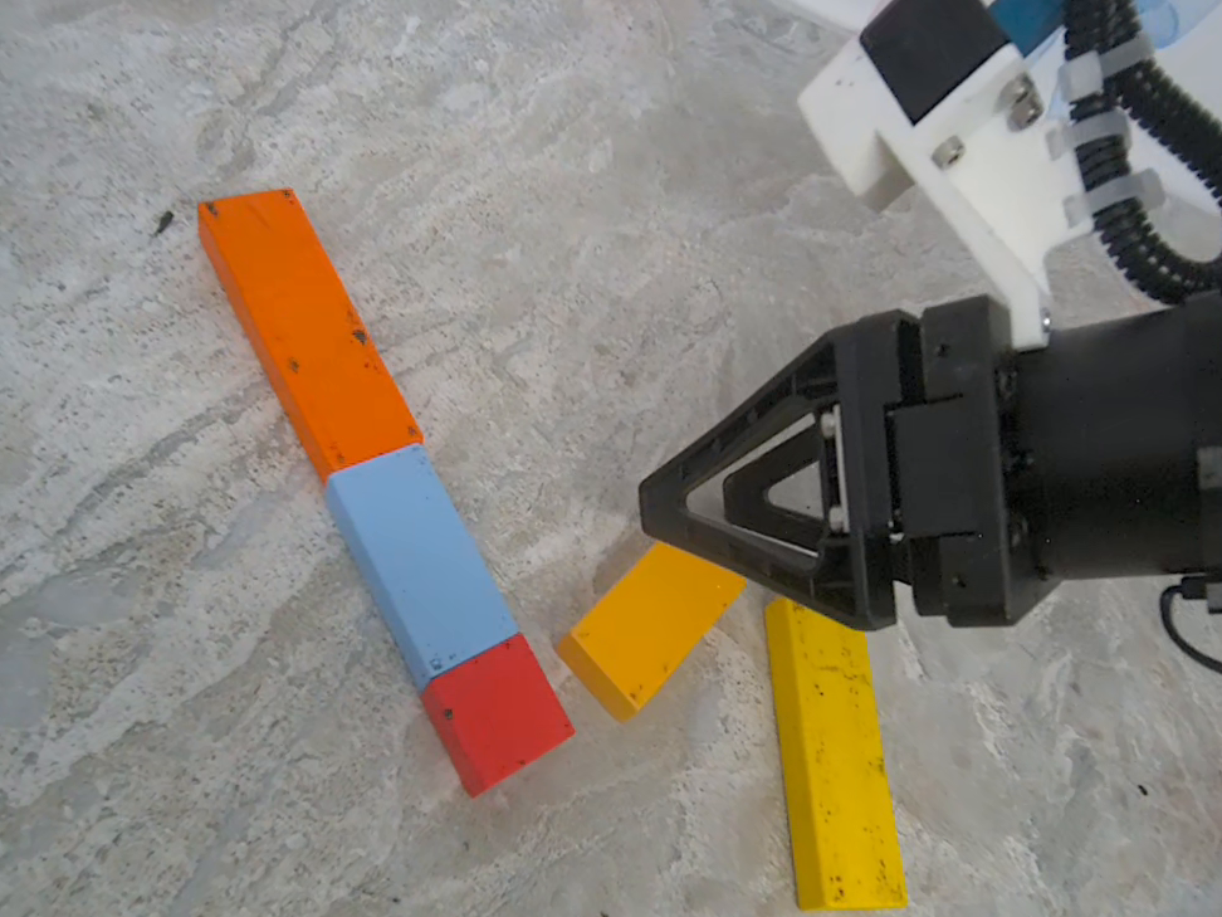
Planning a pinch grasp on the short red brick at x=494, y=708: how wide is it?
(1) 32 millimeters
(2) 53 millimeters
1
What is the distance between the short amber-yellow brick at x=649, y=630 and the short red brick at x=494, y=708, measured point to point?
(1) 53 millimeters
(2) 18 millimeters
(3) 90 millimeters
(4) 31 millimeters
1
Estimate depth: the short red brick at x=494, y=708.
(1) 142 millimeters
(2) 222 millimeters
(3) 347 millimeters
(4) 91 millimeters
2
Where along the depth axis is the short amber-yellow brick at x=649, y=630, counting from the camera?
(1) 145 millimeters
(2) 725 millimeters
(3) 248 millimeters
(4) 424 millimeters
3
